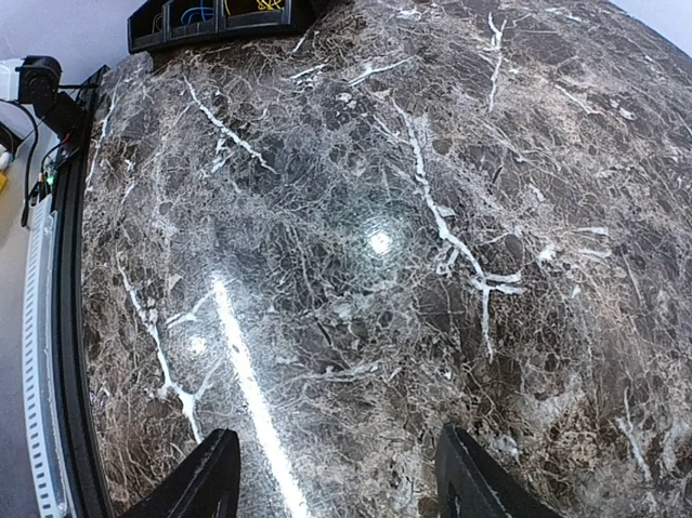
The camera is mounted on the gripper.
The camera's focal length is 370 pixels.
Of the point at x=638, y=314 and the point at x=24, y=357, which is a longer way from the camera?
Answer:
point at x=24, y=357
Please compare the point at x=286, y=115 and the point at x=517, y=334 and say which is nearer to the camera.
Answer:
point at x=517, y=334
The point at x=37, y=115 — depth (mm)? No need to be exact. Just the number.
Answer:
403
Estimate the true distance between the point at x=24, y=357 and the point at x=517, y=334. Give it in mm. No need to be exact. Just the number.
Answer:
489
